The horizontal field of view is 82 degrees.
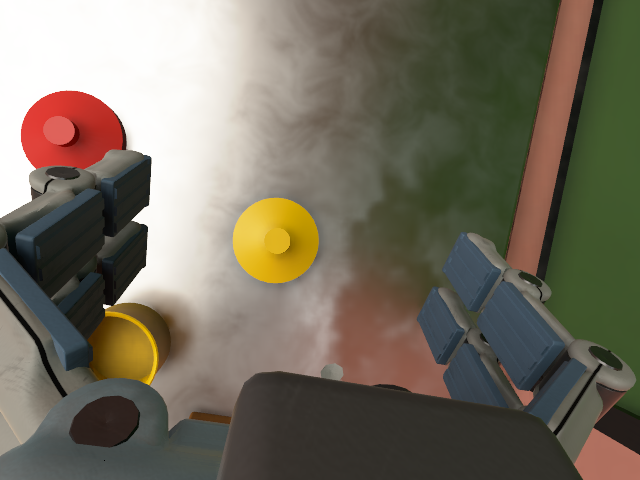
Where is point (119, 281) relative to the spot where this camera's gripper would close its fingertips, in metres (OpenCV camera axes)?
(-0.061, 0.011, -0.025)

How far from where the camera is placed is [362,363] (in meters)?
0.45

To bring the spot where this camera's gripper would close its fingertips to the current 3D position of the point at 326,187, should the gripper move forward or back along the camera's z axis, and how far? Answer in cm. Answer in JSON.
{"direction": "forward", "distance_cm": 28.8}

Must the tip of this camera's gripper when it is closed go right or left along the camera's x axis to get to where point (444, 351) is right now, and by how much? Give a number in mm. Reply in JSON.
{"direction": "right", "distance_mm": 56}

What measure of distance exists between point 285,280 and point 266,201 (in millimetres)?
93

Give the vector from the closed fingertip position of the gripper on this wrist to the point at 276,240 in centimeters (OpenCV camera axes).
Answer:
(-3.9, -0.3, 24.2)

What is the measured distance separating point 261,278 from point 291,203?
0.09 meters

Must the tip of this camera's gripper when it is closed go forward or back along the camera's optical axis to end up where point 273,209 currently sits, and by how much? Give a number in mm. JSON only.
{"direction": "forward", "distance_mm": 261}

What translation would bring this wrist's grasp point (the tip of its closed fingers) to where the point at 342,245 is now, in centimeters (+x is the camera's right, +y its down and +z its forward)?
(3.5, 0.4, 29.2)

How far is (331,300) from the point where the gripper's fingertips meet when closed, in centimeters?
30.0

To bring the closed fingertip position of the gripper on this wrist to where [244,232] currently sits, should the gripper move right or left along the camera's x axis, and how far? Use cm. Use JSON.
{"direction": "left", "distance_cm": 7.7}

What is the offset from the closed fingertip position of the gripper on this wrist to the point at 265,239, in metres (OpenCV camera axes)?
(-0.051, -0.004, 0.240)

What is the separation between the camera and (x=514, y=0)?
0.47 m

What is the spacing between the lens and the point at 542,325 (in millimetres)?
100

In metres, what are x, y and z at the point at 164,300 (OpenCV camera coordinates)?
(-0.175, 0.068, 0.411)

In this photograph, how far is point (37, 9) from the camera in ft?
1.27

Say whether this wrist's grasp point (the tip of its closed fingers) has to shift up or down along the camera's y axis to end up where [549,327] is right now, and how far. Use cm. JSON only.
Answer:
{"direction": "down", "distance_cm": 2.1}

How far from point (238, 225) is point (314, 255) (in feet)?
0.30

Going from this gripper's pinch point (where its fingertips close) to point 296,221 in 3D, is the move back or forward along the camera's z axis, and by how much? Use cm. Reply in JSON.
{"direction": "forward", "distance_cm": 26.3}

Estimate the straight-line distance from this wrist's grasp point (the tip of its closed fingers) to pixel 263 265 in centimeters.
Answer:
26.6
